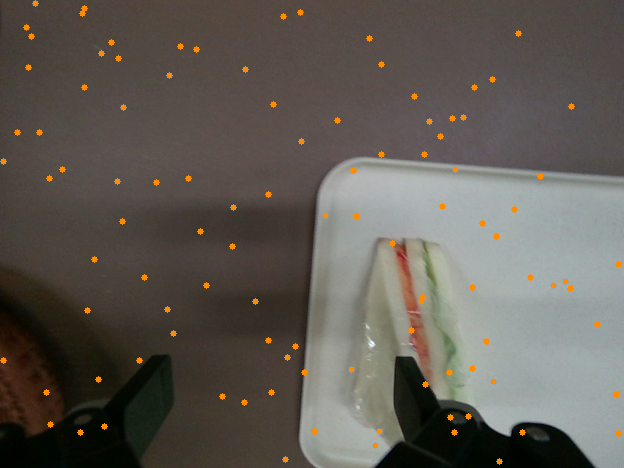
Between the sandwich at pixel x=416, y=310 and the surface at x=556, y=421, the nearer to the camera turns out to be the sandwich at pixel x=416, y=310.
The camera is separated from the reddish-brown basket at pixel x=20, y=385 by 28 centimeters.
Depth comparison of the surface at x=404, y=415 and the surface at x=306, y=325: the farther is the surface at x=306, y=325.
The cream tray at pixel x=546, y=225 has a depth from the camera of 28 centimeters.
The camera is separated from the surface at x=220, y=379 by 33 centimeters.
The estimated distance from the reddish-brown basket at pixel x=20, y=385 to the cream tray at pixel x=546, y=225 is 41 centimeters.
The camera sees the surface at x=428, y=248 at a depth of 29 centimeters.
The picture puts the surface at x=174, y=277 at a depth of 32 centimeters.
